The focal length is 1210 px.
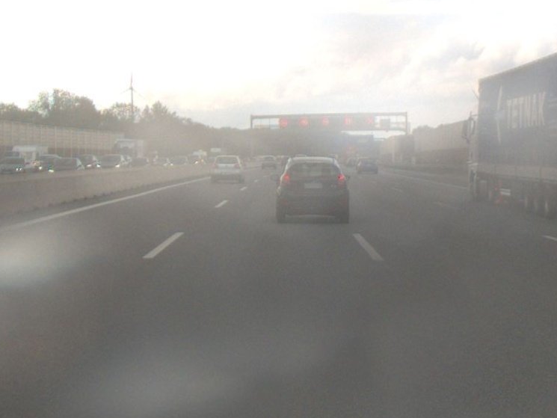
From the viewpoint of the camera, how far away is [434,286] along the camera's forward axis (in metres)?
14.5

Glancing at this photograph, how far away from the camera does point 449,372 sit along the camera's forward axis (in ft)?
28.2

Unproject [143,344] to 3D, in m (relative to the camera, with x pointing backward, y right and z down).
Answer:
(-9.85, -1.08, 1.04)

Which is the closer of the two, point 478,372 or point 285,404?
point 285,404

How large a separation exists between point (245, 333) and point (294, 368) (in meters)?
1.96

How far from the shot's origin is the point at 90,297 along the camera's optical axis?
1321 centimetres

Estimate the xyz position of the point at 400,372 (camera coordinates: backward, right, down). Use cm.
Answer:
(-865, 87, 111)

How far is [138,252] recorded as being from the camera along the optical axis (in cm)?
1913

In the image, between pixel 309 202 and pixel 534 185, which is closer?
pixel 309 202

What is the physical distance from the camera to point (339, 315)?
11.6 meters

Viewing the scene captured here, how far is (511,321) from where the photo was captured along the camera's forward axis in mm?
11331

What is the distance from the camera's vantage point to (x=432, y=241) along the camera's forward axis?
70.8 feet

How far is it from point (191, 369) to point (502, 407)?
2389 millimetres

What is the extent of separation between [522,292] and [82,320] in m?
5.16

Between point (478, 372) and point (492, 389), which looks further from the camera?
point (478, 372)

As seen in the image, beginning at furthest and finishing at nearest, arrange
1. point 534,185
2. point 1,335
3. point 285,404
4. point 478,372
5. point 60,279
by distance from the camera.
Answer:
point 534,185, point 60,279, point 1,335, point 478,372, point 285,404

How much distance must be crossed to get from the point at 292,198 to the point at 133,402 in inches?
728

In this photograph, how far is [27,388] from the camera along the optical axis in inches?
322

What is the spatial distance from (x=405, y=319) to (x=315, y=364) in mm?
2513

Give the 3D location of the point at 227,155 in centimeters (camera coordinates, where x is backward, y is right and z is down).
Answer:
(-6537, -276, -275)

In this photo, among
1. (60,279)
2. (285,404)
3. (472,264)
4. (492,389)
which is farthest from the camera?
(472,264)

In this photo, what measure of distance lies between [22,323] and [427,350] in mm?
3806

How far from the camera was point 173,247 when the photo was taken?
20.2m
